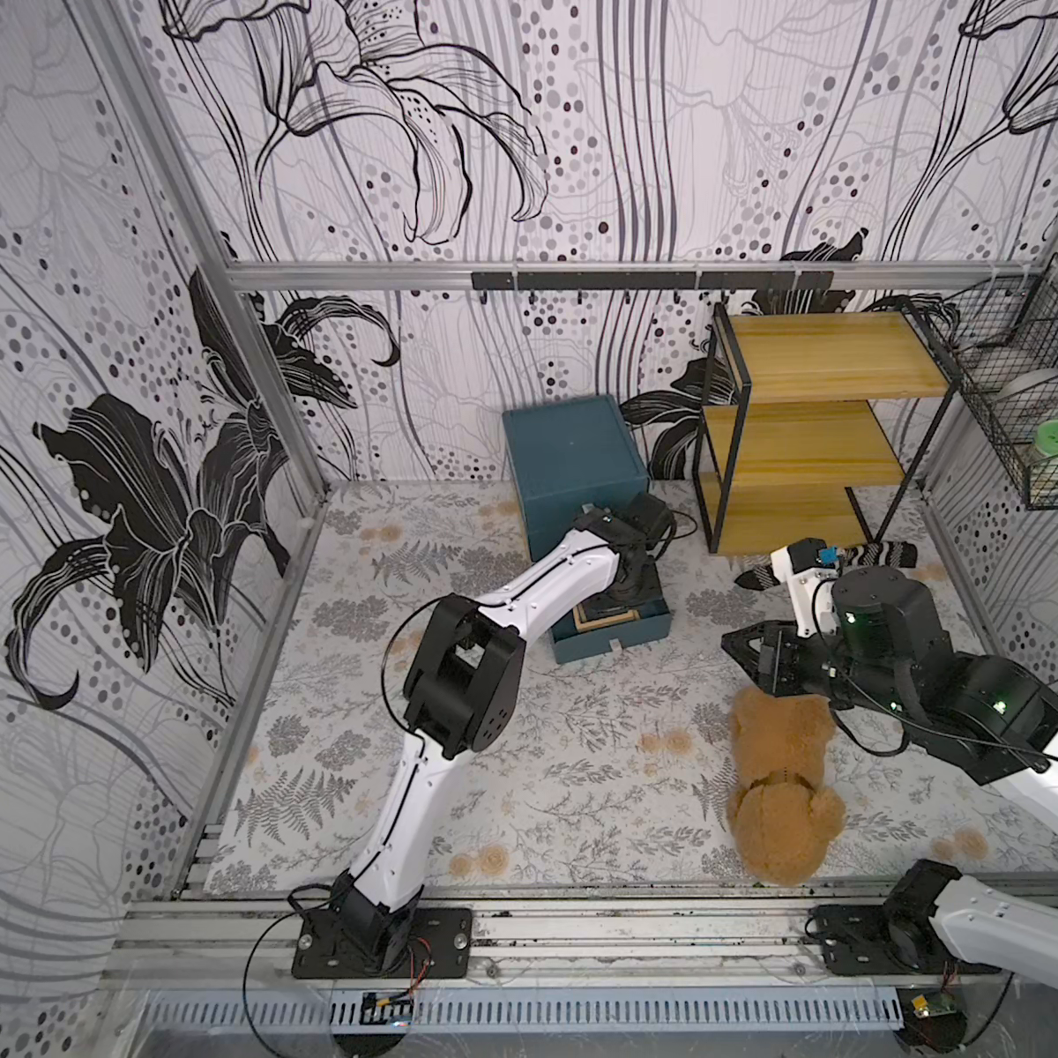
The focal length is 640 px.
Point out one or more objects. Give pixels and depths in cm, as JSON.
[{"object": "green lidded cup", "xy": [1055, 437], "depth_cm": 80.9}, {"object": "aluminium base rail", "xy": [165, 939], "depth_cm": 77.2}, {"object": "white bowl in basket", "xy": [1049, 394], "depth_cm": 80.5}, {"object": "wooden black-framed shelf rack", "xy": [778, 458], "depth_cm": 101.6}, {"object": "brown teddy bear plush", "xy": [784, 814], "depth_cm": 75.6}]
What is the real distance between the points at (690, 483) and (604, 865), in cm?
69.4
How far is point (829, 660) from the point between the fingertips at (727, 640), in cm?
13.8
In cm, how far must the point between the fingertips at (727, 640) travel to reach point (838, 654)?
14.5
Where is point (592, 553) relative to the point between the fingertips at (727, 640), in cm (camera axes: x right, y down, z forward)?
-14.5, -9.3, 0.6
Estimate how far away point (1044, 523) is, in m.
0.979
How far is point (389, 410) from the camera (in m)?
1.146
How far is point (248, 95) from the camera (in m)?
0.775
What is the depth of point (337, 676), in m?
0.982
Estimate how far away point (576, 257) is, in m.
0.942
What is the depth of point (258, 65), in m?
0.751
